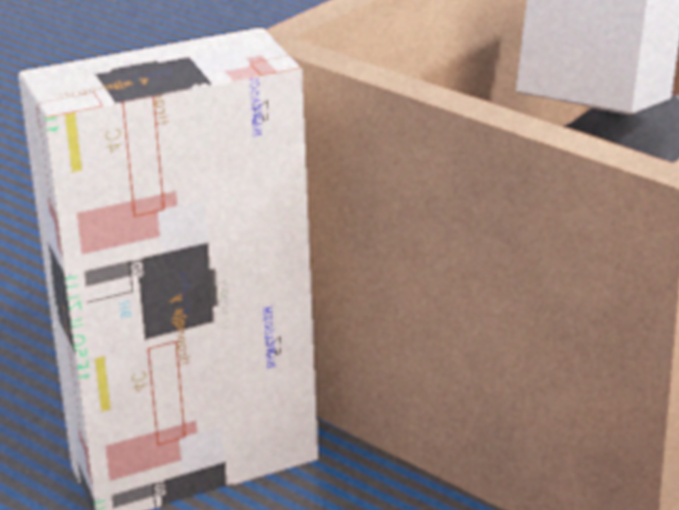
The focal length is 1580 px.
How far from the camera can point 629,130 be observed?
0.714m

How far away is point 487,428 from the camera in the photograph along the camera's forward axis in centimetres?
62.4

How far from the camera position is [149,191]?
57.5 centimetres

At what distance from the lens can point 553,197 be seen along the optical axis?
55.1 cm

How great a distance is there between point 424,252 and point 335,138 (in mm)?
56

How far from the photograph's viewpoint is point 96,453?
0.622 m

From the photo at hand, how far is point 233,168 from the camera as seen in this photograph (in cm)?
58.4

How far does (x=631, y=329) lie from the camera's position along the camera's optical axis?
0.552 meters

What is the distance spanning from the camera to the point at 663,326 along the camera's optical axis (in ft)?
1.778

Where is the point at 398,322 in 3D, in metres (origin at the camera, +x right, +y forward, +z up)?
(0.024, 0.633, -0.027)

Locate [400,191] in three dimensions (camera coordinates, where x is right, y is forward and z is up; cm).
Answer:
(2.3, 60.0, 2.4)

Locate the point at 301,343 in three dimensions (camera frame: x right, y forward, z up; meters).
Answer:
(-0.015, 0.636, -0.035)

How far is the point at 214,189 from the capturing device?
58.5 centimetres
